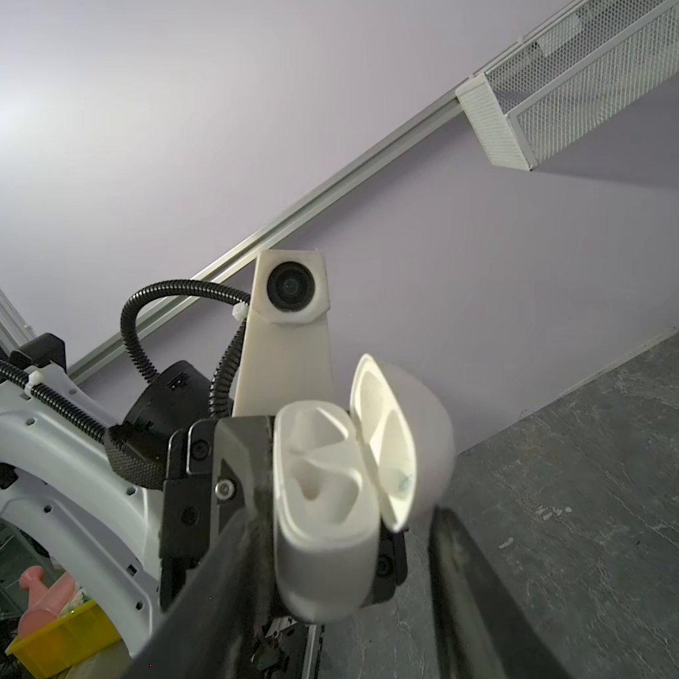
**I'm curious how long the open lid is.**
3.3 cm

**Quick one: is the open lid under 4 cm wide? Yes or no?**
yes

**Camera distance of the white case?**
8.6 cm

